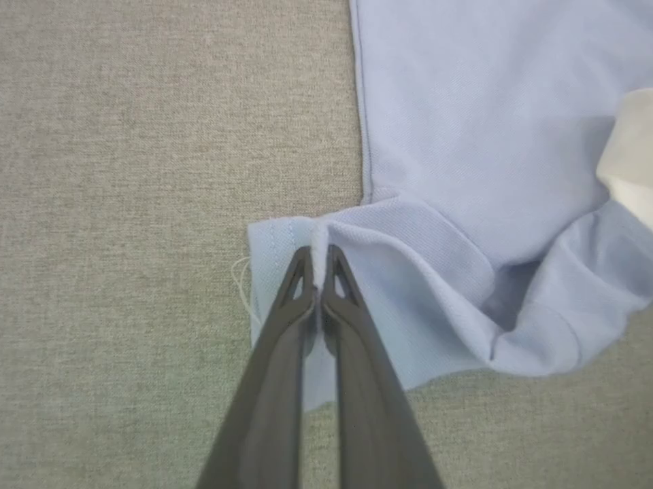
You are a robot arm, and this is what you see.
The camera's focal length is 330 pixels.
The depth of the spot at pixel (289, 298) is 8 cm.
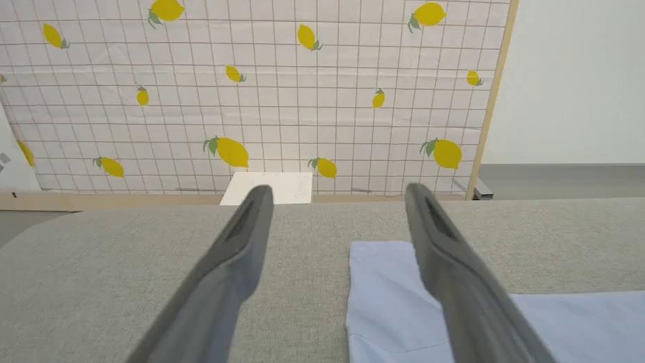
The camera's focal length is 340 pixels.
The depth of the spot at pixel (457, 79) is 83 cm.
